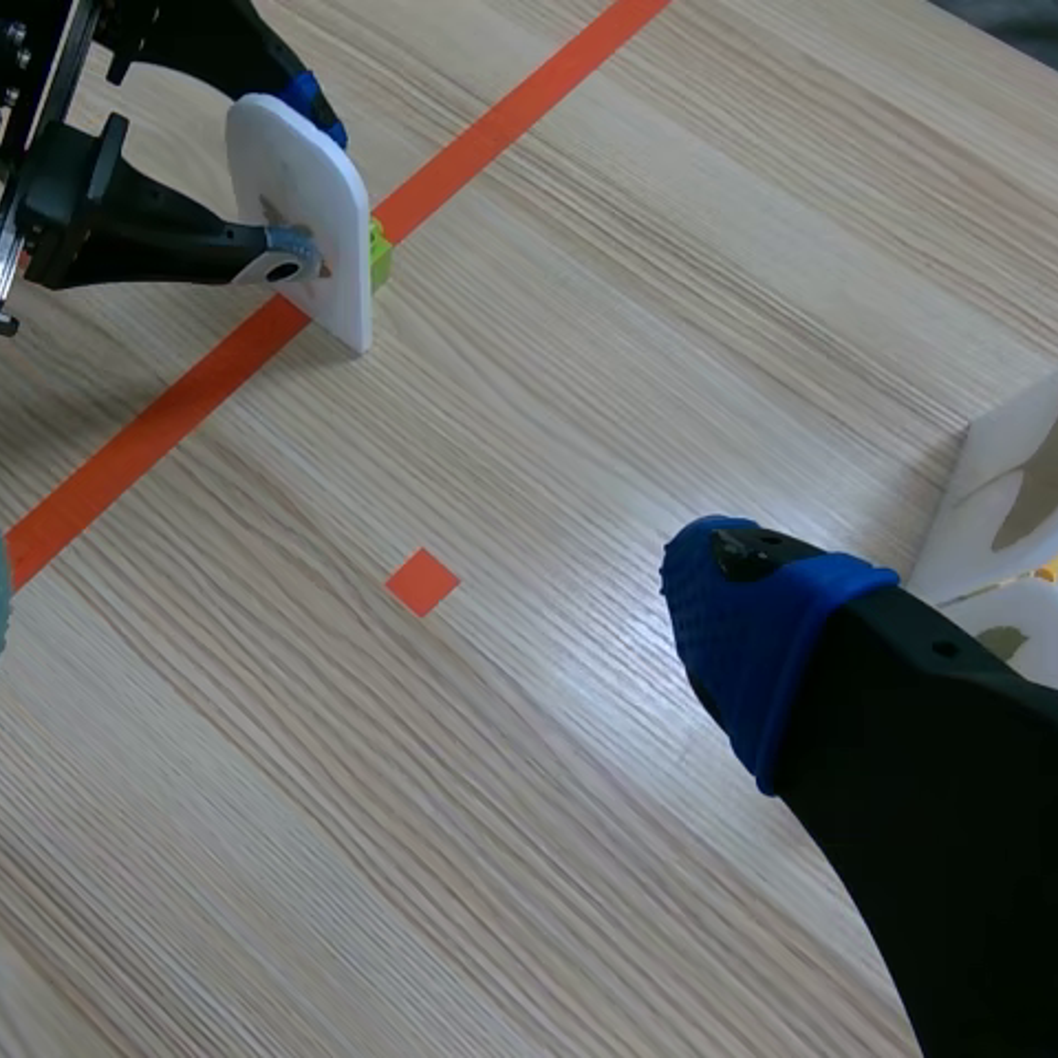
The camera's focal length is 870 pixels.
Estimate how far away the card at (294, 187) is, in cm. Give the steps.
Physical span ≈ 9.3 cm
Edge pixels: (247, 98), (371, 331)
Apparent span = √((371 - 247)² + (331 - 98)²) = 264 px
Depth = focal length · physical span / apparent span = 870 · 9.3 / 264 = 30.6 cm
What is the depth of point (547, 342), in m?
0.352
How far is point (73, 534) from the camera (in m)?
0.316
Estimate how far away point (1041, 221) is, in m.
0.382
